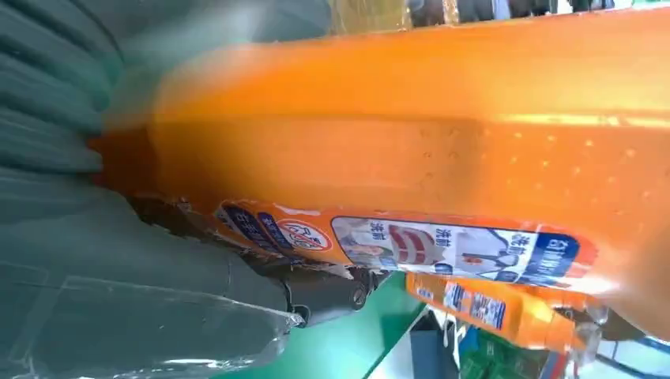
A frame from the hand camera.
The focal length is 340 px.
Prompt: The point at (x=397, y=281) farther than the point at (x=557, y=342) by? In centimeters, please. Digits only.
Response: 12.3

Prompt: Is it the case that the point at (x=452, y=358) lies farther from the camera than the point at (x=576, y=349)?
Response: yes

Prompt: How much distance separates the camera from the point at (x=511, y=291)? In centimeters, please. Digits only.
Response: 51.6

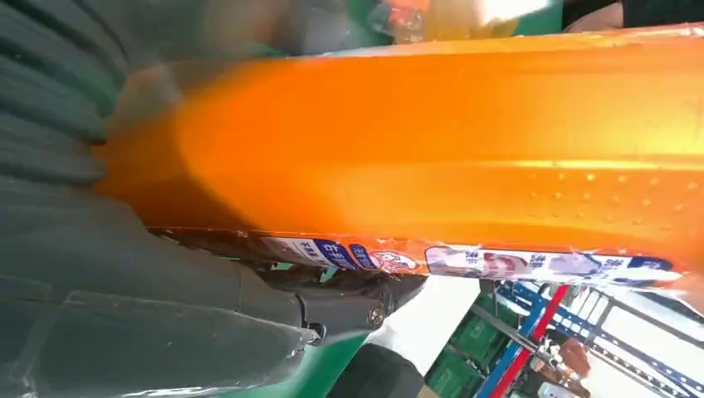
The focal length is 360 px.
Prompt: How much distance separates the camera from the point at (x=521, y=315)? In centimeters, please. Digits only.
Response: 187.9

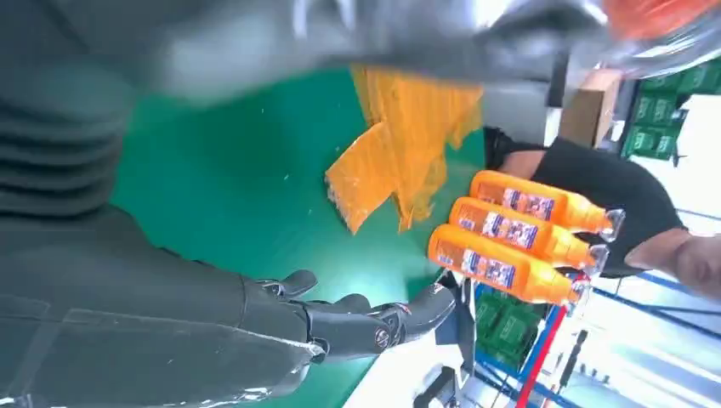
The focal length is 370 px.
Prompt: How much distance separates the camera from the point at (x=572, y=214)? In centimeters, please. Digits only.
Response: 71.9

